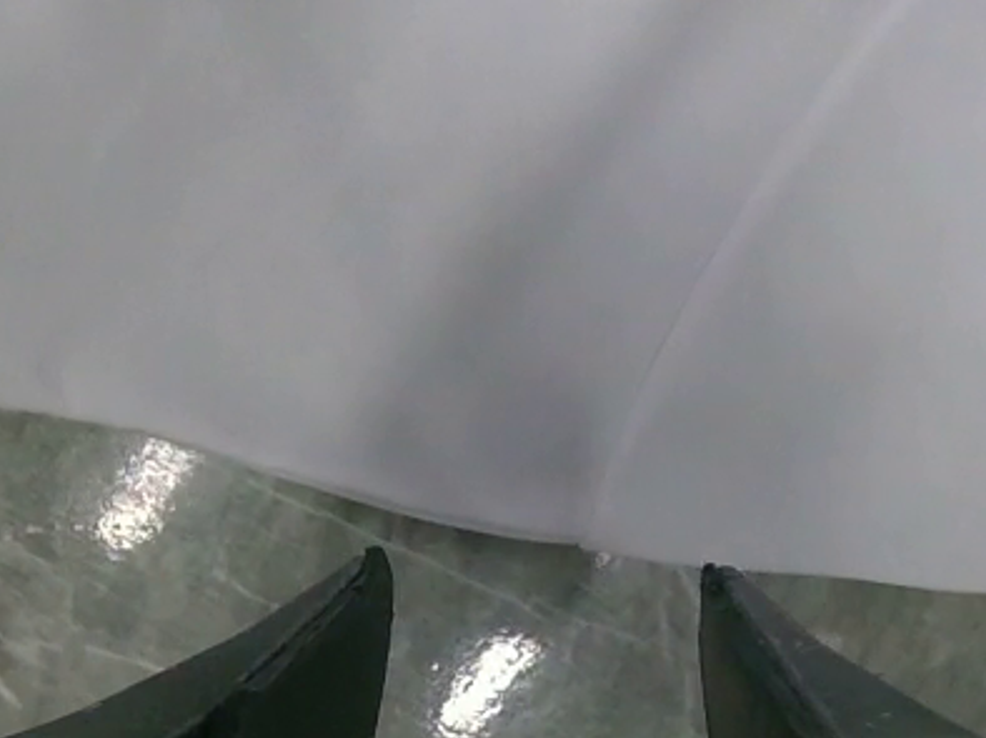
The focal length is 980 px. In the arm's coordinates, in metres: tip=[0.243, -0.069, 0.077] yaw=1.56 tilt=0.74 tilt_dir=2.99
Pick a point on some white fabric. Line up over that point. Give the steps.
White fabric: pixel (676, 211)
Going straight down, the gripper lands at: (516, 502)
Offset right in the picture ≈ 0.034 m
Offset up in the picture ≈ 0.064 m
Picture right, in the arm's axes = (cos(yaw), sin(yaw)) = (cos(1.56), sin(1.56)) = (0.011, 1.000)
Picture up, in the arm's axes = (-sin(yaw), cos(yaw)) = (-1.000, 0.011)
Move = offset right * picture right + offset up * picture up = 0.034 * (0.011, 1.000) + 0.064 * (-1.000, 0.011) = (-0.064, 0.035) m
Target = tip + move = (0.243, -0.069) + (-0.064, 0.035) = (0.179, -0.034) m
Length of the move = sqrt((-0.064)^2 + 0.035^2) = 0.073 m
Lined up before the move (within 0.02 m)? 0.073 >= 0.02, so no
